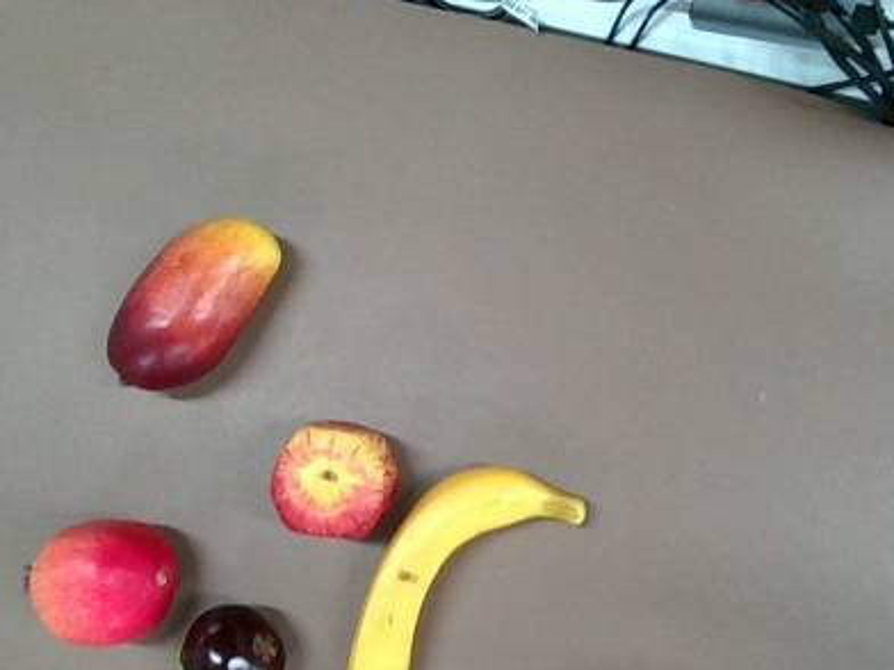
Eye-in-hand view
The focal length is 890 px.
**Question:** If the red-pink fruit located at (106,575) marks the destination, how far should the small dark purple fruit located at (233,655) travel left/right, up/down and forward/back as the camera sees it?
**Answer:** left by 2.7in, then up by 1.8in, then back by 0.5in

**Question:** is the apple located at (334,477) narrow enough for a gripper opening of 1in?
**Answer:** no

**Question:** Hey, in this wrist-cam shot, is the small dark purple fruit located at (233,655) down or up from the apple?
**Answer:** down

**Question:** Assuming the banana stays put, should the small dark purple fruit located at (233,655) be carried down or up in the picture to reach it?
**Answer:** up

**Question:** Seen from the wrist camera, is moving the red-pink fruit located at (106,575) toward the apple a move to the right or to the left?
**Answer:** right

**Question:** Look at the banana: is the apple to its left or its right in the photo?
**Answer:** left

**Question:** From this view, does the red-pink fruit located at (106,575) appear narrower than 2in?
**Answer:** no

